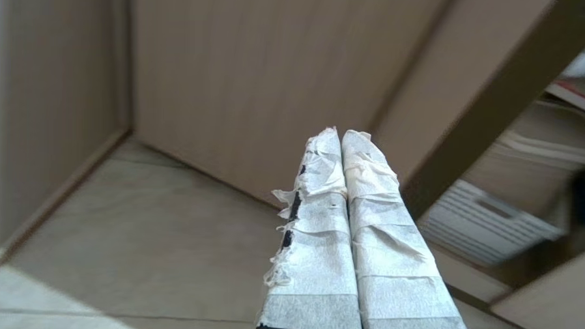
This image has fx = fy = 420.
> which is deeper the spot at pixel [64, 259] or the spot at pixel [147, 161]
the spot at pixel [147, 161]
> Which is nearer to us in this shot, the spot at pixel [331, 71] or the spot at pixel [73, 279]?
the spot at pixel [331, 71]
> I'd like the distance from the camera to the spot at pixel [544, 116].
0.730 m
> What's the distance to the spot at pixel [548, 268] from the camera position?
0.769 m
